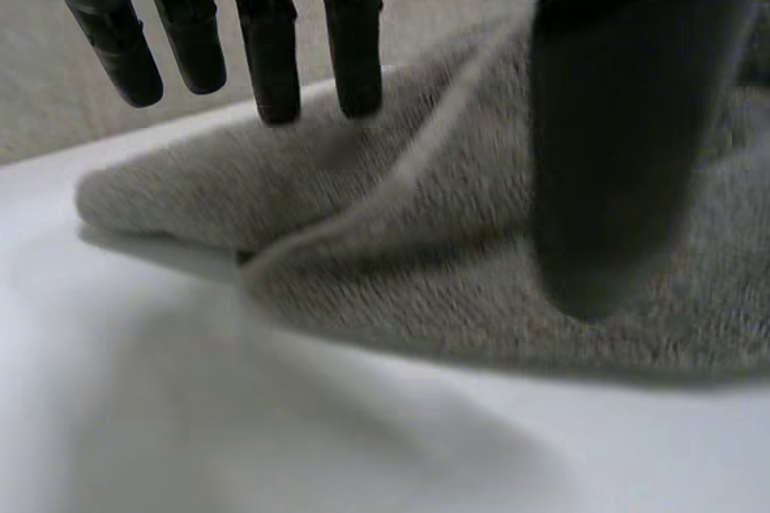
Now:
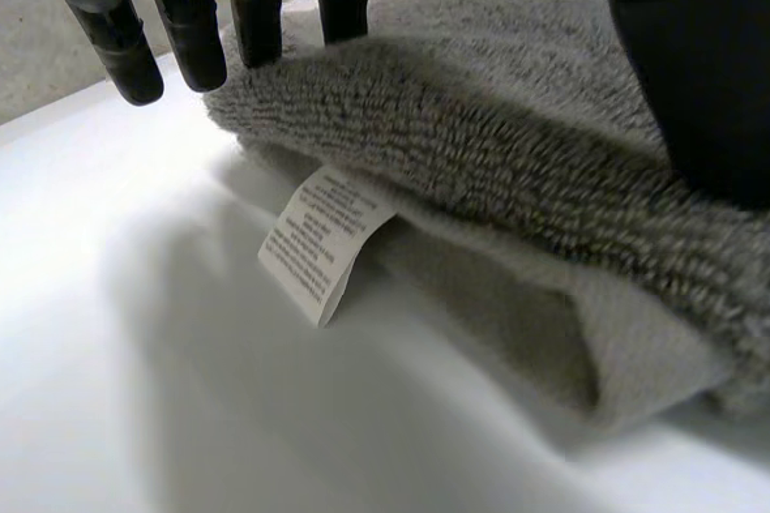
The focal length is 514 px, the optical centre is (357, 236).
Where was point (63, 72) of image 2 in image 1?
[25, 133]
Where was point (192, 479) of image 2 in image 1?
out of view
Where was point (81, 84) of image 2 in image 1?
[44, 148]
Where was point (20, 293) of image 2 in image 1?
out of view
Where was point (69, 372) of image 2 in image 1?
out of view
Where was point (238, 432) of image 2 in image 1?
out of view
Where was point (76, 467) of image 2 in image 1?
out of view
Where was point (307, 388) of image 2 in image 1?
out of view
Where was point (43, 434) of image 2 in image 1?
out of view
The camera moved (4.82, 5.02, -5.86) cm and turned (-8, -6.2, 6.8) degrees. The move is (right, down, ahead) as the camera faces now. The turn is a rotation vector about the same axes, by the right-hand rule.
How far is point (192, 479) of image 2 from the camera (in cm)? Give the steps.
Same point in image 1: out of view, so can't triangulate
Depth by eye ≈ 20.0 cm
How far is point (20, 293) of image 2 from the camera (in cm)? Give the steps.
Same point in image 1: out of view, so can't triangulate
Depth by eye ≈ 31.0 cm
